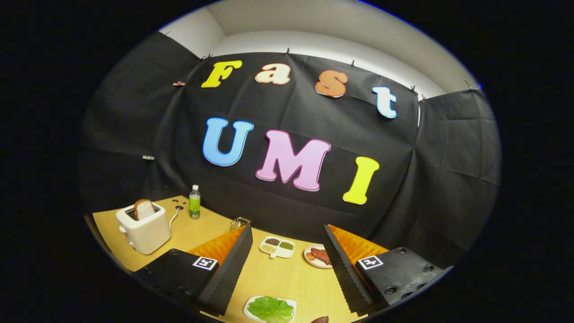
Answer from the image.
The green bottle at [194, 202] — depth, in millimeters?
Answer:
612 millimeters.
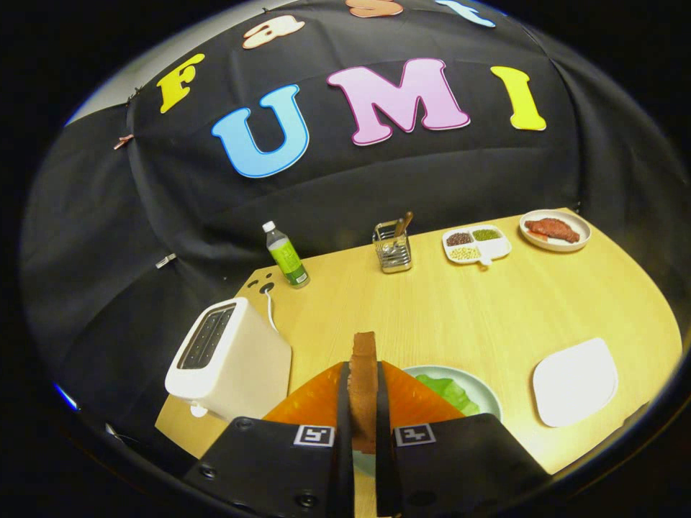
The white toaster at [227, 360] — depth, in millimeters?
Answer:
228 millimeters.
